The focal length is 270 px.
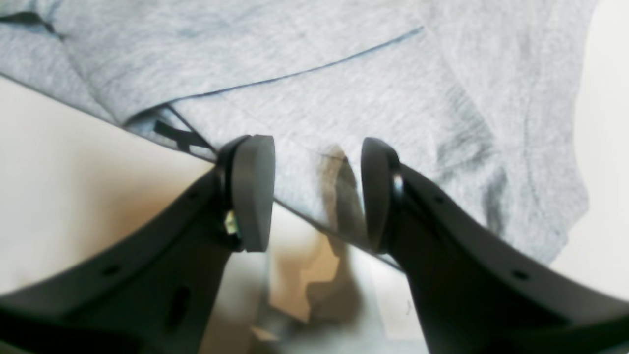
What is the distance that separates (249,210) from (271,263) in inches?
2.20

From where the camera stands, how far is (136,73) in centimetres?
10.9

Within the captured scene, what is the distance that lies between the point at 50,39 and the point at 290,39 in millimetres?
114

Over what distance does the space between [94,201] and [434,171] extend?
0.165m

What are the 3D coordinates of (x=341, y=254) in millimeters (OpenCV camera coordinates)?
(14, 38, 133)

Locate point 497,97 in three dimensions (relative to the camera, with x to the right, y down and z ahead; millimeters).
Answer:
(98, -43, 143)

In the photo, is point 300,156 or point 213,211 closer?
point 213,211

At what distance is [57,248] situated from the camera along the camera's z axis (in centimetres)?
12.3

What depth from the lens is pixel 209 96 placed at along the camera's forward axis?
0.408ft

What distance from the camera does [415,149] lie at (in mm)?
138

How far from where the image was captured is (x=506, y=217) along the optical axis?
0.131 meters

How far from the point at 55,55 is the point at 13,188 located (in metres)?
0.065

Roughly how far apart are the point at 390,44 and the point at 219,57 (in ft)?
0.280

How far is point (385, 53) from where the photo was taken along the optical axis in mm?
139

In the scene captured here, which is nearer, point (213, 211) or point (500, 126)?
point (213, 211)

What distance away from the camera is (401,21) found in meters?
0.140

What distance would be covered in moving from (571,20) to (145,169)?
9.53 inches

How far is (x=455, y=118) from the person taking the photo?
13.8 cm

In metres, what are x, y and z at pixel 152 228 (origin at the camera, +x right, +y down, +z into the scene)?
(-0.041, 0.013, 0.068)

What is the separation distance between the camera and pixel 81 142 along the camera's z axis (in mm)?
126
